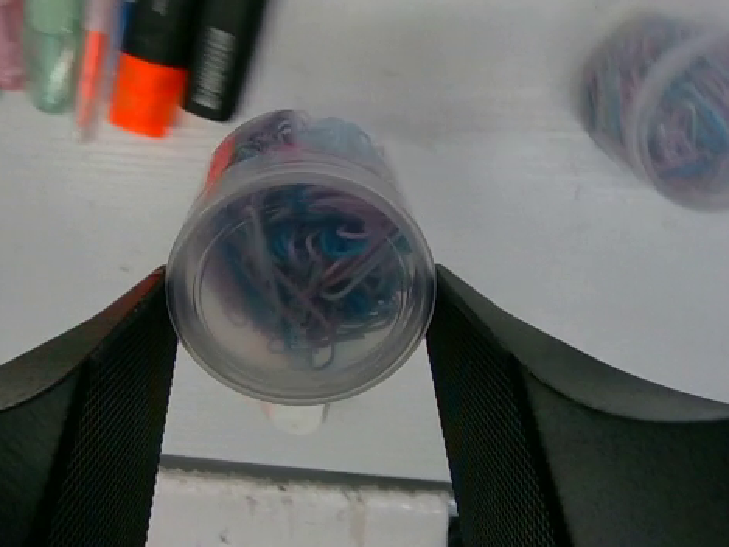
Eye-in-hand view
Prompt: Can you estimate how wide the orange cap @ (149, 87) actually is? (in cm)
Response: 2.7 centimetres

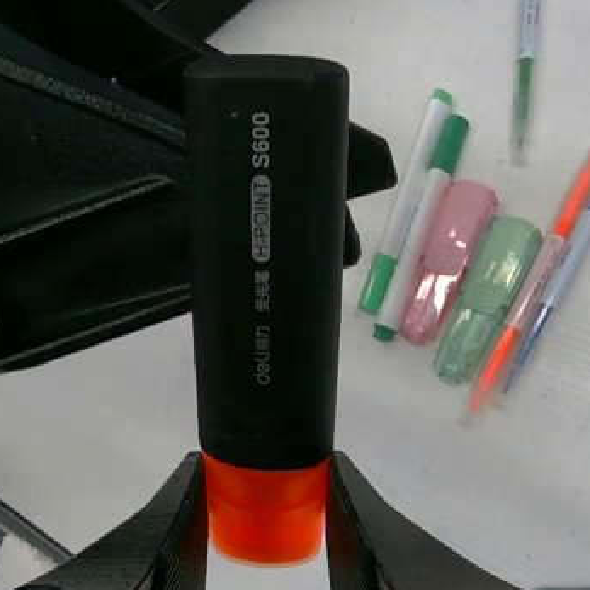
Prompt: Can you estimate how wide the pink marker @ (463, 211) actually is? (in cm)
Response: 2.3 centimetres

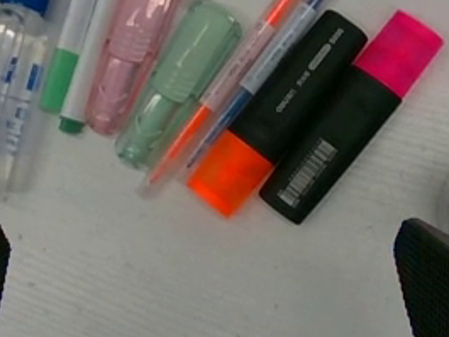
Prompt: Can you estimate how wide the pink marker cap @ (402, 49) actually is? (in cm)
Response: 2.5 centimetres

